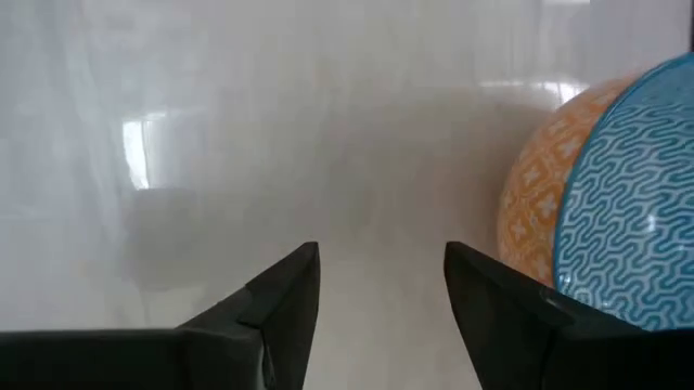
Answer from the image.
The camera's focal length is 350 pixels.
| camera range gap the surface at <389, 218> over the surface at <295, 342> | 64 millimetres |
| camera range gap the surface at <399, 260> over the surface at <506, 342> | 72 millimetres |
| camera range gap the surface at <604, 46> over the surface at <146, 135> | 56 millimetres |
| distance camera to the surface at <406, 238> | 144 millimetres |
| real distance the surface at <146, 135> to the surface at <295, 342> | 83 millimetres |
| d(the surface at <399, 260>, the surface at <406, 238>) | 9 millimetres |
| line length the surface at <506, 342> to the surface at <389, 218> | 74 millimetres |
